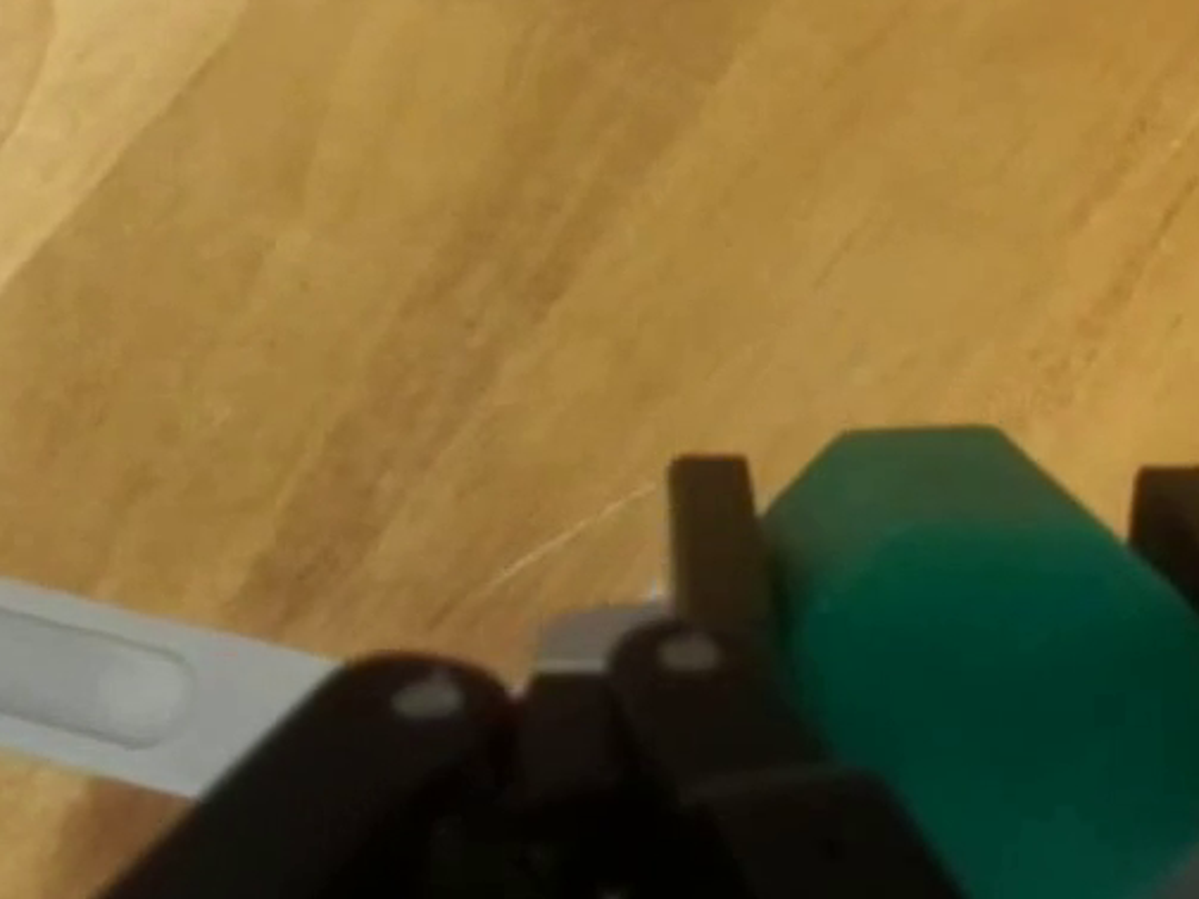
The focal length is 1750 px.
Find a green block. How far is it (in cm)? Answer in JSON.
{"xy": [1005, 659], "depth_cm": 14.2}
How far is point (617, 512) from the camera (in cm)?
26.6
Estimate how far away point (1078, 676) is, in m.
0.142
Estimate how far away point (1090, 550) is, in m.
0.146
